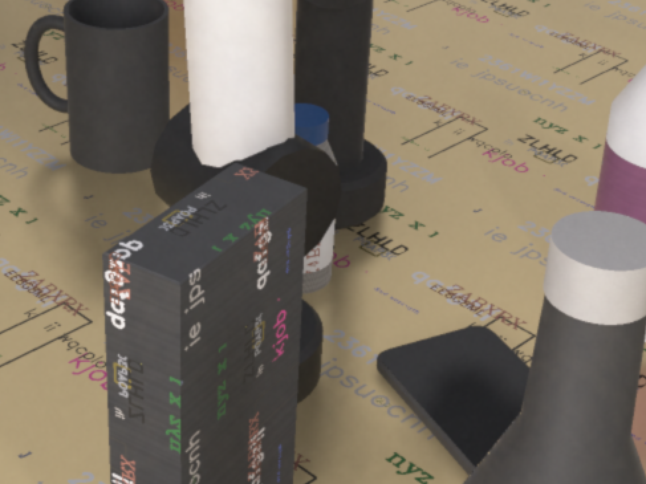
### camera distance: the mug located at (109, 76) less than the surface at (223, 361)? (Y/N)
N.

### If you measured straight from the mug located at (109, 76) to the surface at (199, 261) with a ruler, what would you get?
16.4 in.

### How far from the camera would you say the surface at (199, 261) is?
22.9 in.

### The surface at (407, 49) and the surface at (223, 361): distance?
24.8 in.

